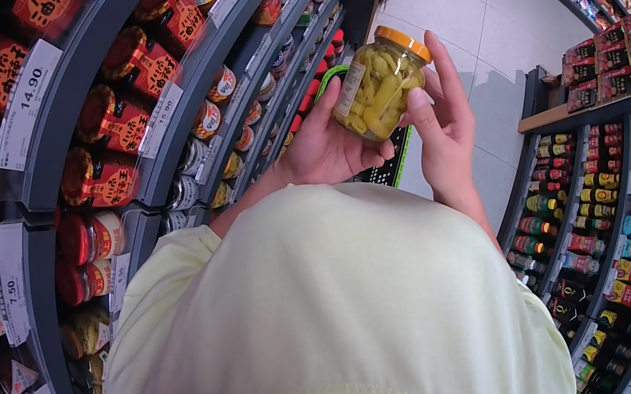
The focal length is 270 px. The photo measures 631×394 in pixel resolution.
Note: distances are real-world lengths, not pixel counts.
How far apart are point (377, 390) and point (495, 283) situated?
123 millimetres

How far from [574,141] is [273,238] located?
1663mm

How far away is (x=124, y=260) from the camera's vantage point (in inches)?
12.09

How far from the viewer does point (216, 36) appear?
1.035 ft

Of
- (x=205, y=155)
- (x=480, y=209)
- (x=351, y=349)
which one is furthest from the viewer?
(x=205, y=155)

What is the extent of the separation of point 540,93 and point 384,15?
1201 millimetres

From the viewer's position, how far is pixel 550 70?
4.721 feet

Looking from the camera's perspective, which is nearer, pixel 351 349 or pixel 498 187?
pixel 351 349

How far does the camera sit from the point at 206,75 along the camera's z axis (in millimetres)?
324

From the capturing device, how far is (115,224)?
286 mm

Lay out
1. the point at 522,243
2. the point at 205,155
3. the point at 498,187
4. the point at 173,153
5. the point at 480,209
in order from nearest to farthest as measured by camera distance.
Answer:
the point at 480,209 → the point at 173,153 → the point at 205,155 → the point at 522,243 → the point at 498,187

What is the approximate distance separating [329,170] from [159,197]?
24.3 centimetres

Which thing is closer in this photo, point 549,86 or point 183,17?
point 183,17

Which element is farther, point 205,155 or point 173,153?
point 205,155

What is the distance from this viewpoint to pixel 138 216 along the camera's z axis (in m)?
0.32

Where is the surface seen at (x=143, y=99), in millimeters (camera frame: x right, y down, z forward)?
(-213, -115, 262)

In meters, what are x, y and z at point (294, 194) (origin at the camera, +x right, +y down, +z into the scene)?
(-0.017, -0.002, 0.220)

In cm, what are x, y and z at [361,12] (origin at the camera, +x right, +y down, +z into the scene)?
(22.1, -97.6, 115.9)

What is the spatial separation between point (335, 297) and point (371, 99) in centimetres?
14.9

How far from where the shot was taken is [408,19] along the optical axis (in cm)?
138.0

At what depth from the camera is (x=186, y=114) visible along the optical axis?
321 mm

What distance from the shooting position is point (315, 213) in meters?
0.20

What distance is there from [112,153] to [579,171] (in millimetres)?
1662
